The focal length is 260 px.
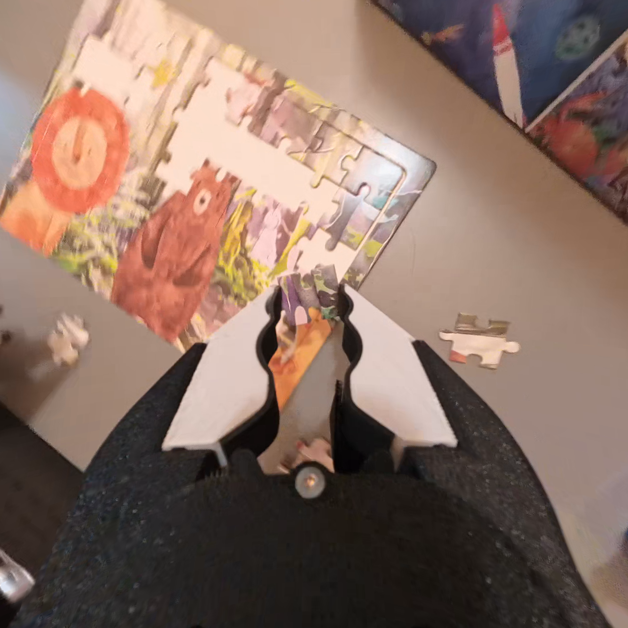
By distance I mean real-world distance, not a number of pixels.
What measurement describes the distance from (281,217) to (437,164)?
0.370ft

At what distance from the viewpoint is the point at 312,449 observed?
0.205 meters

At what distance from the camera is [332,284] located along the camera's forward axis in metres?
0.155

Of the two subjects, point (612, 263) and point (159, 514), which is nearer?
point (159, 514)

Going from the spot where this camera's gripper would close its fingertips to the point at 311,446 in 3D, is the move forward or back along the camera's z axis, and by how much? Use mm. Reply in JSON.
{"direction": "forward", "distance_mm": 53}

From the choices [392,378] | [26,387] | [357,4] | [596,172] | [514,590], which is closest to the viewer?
[514,590]

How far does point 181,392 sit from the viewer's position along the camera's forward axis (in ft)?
0.246

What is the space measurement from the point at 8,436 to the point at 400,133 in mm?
407

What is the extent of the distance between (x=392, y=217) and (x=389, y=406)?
0.150 m

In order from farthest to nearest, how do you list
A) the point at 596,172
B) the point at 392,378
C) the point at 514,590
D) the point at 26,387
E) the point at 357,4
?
the point at 26,387, the point at 357,4, the point at 596,172, the point at 392,378, the point at 514,590

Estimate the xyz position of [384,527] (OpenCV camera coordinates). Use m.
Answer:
(0.012, 0.037, 0.045)

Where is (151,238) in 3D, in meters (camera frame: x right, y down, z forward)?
(-0.131, -0.061, 0.212)

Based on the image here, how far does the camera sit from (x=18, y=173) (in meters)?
0.226

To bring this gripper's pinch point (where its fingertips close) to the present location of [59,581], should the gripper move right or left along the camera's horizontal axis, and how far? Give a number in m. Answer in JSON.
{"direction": "left", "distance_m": 0.040}

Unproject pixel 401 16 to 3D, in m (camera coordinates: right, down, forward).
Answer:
(0.057, -0.191, 0.170)

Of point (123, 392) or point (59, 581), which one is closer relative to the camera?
point (59, 581)

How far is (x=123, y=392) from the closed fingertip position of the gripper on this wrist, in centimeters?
19.8

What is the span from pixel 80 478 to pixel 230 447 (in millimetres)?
279

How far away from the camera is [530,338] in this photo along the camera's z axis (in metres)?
0.176

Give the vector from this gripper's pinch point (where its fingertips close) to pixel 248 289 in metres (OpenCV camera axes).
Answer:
(-0.050, -0.003, 0.051)

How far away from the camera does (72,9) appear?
208 millimetres

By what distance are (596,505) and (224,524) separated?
0.260m

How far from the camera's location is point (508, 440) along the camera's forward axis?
0.205ft

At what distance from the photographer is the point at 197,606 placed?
3.8 cm

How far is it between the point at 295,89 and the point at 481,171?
0.461ft

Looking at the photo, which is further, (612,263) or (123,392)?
(123,392)

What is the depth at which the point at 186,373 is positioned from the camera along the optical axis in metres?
0.081
